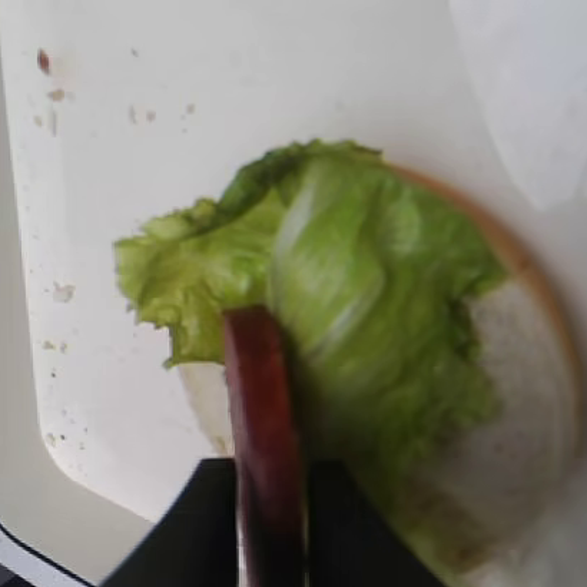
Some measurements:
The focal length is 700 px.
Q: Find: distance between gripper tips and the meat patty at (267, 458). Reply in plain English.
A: Straight-line range from the fingertips to the meat patty at (267, 458): 2.1 centimeters.
